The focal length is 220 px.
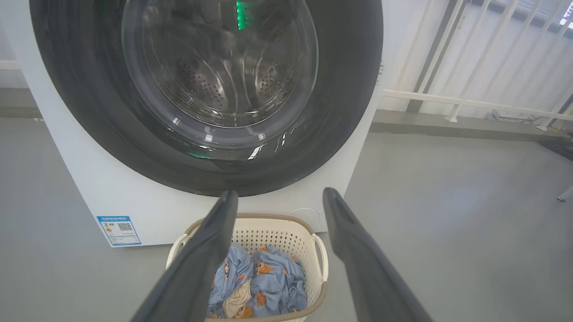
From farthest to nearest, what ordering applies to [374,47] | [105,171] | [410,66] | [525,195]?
[410,66] > [525,195] > [105,171] > [374,47]

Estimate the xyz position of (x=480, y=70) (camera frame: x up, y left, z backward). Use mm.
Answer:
(504, -1168, -1278)

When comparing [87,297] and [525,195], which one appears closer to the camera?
[87,297]

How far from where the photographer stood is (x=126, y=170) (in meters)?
0.412

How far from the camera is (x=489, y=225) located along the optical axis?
77.9 centimetres

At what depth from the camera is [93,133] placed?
0.336m

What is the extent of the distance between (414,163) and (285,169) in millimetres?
895

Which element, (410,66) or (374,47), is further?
(410,66)

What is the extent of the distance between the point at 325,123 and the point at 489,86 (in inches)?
62.89

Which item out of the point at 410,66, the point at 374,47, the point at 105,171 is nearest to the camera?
the point at 374,47

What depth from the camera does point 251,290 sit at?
462mm

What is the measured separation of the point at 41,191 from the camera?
2.132 feet

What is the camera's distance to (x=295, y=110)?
1.401ft

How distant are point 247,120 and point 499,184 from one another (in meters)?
1.240

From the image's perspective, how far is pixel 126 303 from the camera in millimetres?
446

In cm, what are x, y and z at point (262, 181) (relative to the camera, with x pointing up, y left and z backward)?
(-5.3, 4.4, -44.3)

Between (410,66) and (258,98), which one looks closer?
(258,98)

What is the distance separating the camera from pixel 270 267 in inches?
18.79

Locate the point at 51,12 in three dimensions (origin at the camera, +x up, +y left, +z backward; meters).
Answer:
(0.172, 0.280, -0.248)

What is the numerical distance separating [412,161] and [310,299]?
0.897m

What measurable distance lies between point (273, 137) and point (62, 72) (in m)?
0.327

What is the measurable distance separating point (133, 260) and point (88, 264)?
0.096 m

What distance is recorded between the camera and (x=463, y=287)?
571 millimetres
